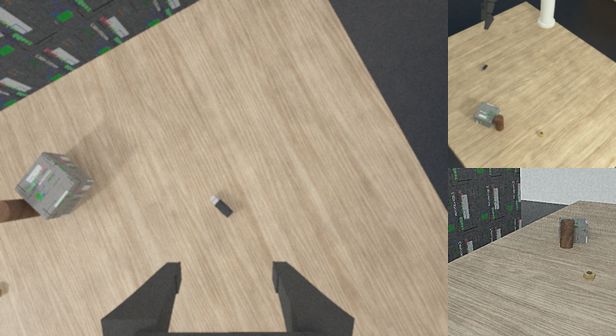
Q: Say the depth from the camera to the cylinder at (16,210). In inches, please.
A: 15.1in.
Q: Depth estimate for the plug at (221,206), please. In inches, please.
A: Approximately 15.5in.
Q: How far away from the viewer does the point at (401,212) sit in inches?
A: Roughly 14.8in from the viewpoint.
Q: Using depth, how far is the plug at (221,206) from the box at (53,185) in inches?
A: They're about 9.7in apart.
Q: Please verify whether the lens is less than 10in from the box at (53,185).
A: No.
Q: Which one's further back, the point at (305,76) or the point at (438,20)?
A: Looks like the point at (438,20).
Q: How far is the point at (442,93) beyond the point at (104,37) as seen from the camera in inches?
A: By about 14.7in.
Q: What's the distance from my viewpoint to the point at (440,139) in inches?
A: Close to 48.5in.
